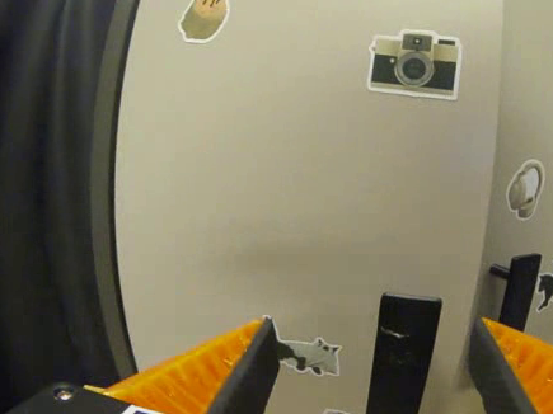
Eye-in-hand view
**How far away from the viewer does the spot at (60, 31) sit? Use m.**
0.522 m

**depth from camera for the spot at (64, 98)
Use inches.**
22.1 in

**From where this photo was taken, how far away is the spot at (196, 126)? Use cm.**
18.9 cm

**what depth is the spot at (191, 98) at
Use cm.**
18.7 cm

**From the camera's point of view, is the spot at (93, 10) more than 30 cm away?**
yep

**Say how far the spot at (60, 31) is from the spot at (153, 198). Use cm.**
51.7 cm

